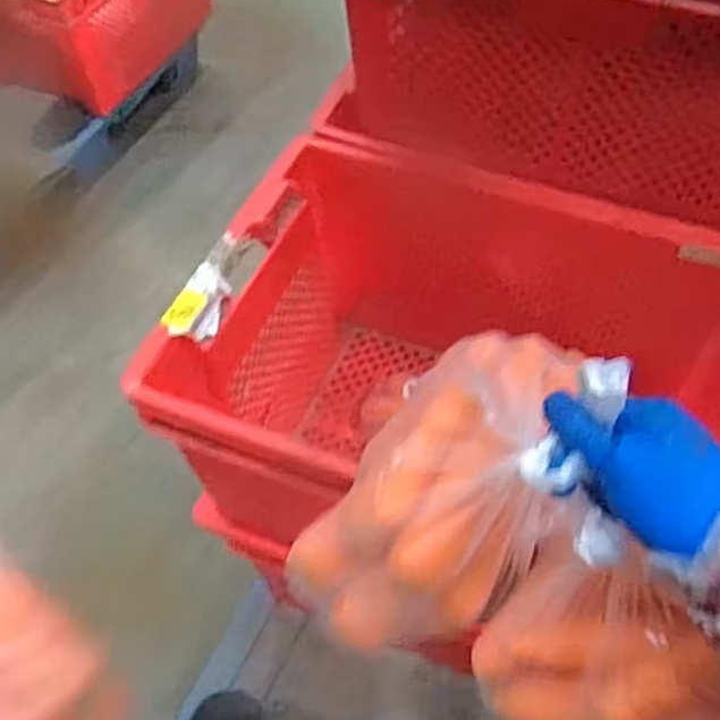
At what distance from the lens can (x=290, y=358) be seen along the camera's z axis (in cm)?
100.6

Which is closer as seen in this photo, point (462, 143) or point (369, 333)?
point (462, 143)

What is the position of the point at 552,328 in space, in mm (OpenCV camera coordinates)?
(241, -39, 930)

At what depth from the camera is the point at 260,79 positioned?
82.71 inches

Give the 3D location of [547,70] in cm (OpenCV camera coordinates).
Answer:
(18.6, -28.3, 76.0)

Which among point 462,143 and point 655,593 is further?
point 462,143

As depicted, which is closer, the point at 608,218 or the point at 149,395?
the point at 149,395

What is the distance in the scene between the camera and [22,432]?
1573mm

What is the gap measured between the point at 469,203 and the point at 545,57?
18.8cm

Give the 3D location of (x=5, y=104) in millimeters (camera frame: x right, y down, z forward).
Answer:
(-738, -527, 1690)

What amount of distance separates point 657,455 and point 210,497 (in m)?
0.709

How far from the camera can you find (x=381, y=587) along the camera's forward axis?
41.4cm

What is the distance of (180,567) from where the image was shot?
1341 millimetres

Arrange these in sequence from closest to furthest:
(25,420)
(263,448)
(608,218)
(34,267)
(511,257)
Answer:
1. (263,448)
2. (608,218)
3. (511,257)
4. (25,420)
5. (34,267)

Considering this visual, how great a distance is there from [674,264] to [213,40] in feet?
5.644

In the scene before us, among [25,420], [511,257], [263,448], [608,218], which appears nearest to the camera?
[263,448]

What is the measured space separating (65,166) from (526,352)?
5.223 feet

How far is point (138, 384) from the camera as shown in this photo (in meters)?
0.731

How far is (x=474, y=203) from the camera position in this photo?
0.892m

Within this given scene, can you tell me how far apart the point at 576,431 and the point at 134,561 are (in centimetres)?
122.4

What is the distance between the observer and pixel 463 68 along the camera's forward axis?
79.5 cm

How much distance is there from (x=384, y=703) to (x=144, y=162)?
1466mm

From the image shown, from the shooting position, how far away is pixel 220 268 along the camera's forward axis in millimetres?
805
